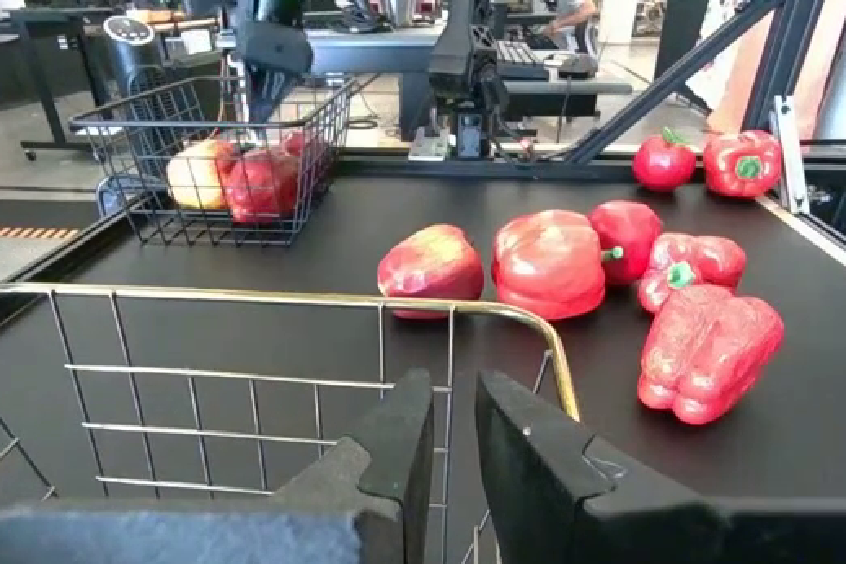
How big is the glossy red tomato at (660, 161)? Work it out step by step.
Physical size: about 7.1 cm
Edges: (643, 143), (683, 184)
Apparent size = sqrt((683 - 643)^2 + (184 - 143)^2) = 57 px
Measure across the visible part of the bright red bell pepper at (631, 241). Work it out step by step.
Physical size: about 6.0 cm
Edges: (620, 200), (641, 275)
Apparent size = sqrt((641 - 620)^2 + (275 - 200)^2) = 78 px
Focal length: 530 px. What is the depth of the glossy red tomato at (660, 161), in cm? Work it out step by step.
Depth = focal length * physical size / apparent size = 530 * 7.1 / 57 = 66.0 cm
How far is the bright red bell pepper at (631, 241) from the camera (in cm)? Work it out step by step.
Depth = focal length * physical size / apparent size = 530 * 6.0 / 78 = 40.8 cm
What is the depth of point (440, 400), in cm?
32.0
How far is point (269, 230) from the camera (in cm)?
54.7
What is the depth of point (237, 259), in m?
0.493
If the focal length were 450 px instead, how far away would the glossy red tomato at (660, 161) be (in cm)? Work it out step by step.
Depth = focal length * physical size / apparent size = 450 * 7.1 / 57 = 56.1 cm
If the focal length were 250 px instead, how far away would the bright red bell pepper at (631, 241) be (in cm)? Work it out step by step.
Depth = focal length * physical size / apparent size = 250 * 6.0 / 78 = 19.2 cm
